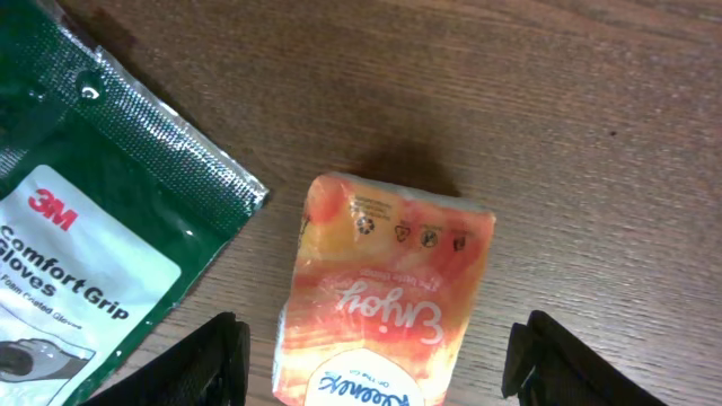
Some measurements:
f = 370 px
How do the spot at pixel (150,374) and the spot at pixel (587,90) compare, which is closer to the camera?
The spot at pixel (150,374).
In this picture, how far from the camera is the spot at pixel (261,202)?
Its depth is about 13.0 cm.
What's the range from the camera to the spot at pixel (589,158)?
About 11.8 cm from the camera.
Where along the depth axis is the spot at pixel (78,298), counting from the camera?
It's about 13.0 cm away.
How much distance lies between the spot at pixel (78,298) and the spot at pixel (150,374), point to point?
Roughly 8.6 cm.
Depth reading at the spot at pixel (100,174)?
It's roughly 12.6 cm from the lens.
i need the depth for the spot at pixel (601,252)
Maybe 12.3 cm.
